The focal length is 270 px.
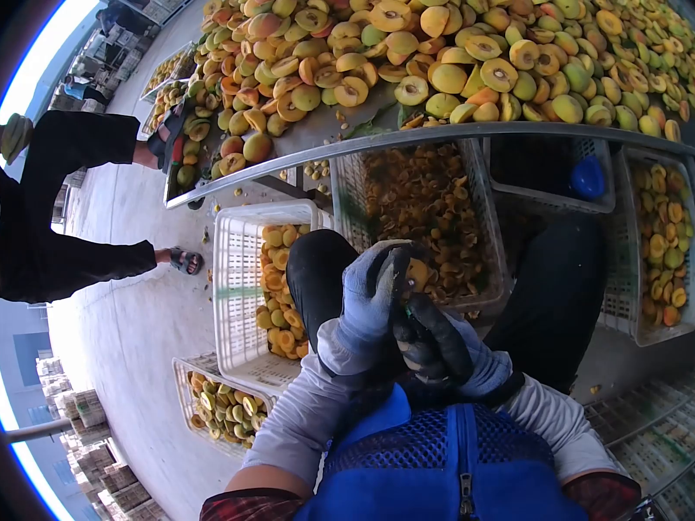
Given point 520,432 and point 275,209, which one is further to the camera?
point 275,209

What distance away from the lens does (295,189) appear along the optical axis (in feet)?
2.71

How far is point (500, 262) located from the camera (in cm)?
48.1

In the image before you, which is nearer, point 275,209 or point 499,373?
point 499,373

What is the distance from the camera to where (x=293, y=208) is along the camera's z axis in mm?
695

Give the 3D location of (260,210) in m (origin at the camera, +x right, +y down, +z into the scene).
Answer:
(-0.246, -0.141, 0.718)

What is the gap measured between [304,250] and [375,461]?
0.33 m

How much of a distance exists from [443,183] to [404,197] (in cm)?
12.7

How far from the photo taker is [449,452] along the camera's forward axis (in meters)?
0.18

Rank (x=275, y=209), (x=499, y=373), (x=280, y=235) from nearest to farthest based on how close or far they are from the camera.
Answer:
1. (x=499, y=373)
2. (x=275, y=209)
3. (x=280, y=235)

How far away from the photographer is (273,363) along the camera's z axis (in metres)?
0.87

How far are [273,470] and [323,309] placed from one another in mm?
260

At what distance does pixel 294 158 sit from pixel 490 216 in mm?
407

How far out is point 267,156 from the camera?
542 mm

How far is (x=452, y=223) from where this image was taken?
65.9 cm

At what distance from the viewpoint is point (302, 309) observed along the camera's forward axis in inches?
17.41

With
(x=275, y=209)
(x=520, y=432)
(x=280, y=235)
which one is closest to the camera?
(x=520, y=432)

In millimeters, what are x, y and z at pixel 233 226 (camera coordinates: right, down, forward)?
(-379, -112, 826)

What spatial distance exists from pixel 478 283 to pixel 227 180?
66.3 cm

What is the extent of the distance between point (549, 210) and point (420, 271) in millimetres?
541

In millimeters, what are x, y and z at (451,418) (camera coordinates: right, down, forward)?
(97, 154, 211)

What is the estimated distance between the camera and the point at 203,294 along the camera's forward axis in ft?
3.88
